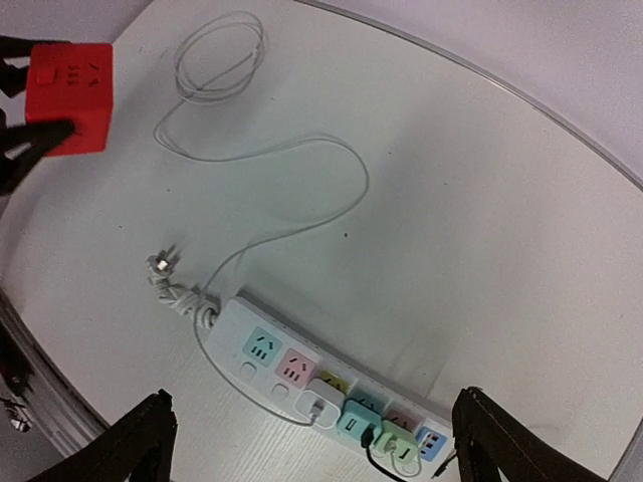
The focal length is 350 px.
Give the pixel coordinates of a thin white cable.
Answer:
[216, 55]

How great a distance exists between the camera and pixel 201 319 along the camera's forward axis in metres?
0.368

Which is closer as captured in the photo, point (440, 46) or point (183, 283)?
point (183, 283)

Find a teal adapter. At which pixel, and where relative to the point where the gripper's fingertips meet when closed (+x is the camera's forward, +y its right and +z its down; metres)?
(359, 420), offset (0.191, 0.041, 0.110)

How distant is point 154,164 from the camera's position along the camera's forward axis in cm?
44.8

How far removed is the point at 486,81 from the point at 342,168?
25.4 centimetres

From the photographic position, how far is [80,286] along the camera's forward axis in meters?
0.427

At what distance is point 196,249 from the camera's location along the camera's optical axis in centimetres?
41.5

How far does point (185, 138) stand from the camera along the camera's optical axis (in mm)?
449

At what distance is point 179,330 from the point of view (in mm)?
397

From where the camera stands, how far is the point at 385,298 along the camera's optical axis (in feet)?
1.239

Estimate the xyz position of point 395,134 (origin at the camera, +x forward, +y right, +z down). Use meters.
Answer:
(0.414, 0.102, -0.136)

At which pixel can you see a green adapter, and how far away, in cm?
(401, 440), 27.4 cm

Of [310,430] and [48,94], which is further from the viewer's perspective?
[310,430]

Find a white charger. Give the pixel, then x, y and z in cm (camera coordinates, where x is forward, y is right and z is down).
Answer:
[324, 401], at (33.0, 1.0, 16.4)

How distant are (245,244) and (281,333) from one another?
119 mm

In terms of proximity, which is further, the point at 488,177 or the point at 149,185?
the point at 149,185

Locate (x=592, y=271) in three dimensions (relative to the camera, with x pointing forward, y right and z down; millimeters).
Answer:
(350, 364, 39)

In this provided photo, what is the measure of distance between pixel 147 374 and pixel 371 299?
30.1cm

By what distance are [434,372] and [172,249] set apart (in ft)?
1.155

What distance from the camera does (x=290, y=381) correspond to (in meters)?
0.342
